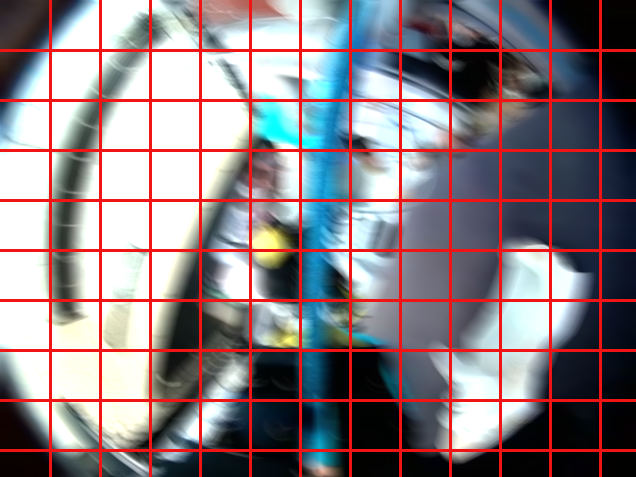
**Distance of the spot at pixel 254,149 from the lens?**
610 centimetres

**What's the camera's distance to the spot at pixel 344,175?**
40 centimetres

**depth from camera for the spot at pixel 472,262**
34 centimetres

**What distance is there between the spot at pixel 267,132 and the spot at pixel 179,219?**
453 centimetres

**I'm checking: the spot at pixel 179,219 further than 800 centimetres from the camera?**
no

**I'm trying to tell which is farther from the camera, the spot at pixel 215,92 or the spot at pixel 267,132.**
the spot at pixel 215,92

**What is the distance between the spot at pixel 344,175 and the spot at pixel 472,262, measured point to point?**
32 centimetres

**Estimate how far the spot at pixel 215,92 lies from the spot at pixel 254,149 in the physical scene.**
260 centimetres

